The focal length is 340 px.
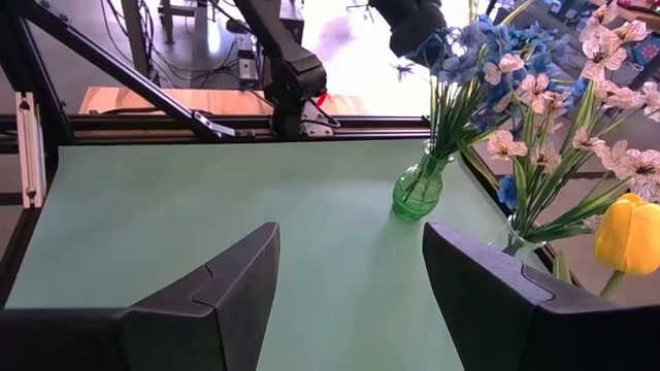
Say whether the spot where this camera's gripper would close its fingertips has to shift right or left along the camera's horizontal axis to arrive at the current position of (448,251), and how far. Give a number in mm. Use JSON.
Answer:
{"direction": "right", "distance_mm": 21}

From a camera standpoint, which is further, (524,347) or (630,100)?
(630,100)

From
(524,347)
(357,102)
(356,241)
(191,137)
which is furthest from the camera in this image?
(357,102)

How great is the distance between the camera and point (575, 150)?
29.7 centimetres

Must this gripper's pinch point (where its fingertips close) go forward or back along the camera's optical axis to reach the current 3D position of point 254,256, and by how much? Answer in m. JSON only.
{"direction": "back", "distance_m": 0.030}

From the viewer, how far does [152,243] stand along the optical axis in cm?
43.7

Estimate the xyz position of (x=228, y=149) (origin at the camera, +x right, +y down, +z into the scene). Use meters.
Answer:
(-0.175, -0.058, 0.582)

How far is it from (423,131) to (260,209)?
41.8cm

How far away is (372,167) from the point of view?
2.062 ft

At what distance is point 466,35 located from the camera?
34.6 centimetres

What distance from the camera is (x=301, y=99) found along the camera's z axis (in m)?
0.56

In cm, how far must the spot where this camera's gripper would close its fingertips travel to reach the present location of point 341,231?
40.7

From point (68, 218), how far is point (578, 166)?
1.937 ft

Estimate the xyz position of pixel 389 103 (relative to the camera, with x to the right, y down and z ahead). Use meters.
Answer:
(0.146, -0.193, 0.806)

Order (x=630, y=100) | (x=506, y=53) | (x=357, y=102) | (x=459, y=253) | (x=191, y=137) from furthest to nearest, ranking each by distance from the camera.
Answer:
(x=357, y=102)
(x=191, y=137)
(x=506, y=53)
(x=630, y=100)
(x=459, y=253)

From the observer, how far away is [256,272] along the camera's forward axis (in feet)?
0.26

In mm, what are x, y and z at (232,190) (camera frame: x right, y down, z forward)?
(-151, 10, 524)

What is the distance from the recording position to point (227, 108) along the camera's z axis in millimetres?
668

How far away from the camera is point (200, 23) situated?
254.6cm

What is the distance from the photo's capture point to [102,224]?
17.35 inches

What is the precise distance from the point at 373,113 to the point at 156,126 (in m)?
0.45

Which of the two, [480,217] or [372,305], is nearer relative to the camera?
[372,305]

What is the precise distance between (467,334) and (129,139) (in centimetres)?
59.8

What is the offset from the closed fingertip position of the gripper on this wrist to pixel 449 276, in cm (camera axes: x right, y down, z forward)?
(2.1, 0.6, -2.1)

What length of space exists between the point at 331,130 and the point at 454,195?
0.868 ft

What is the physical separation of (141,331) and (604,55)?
35.1cm

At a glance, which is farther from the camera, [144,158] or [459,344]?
[144,158]
